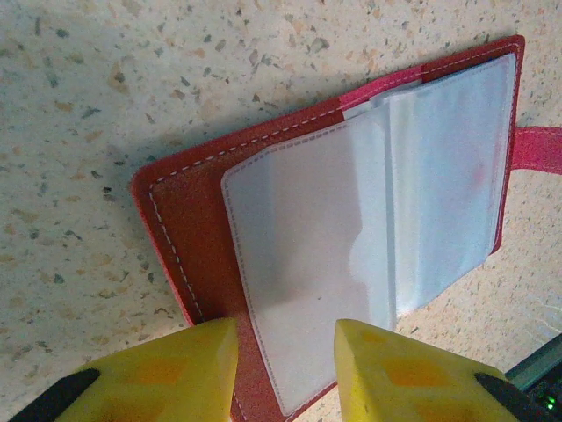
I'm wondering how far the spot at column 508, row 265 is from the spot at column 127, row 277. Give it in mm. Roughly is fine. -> 221 mm
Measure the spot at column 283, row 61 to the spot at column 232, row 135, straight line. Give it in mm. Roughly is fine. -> 26 mm
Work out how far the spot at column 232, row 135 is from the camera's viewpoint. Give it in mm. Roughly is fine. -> 83 mm
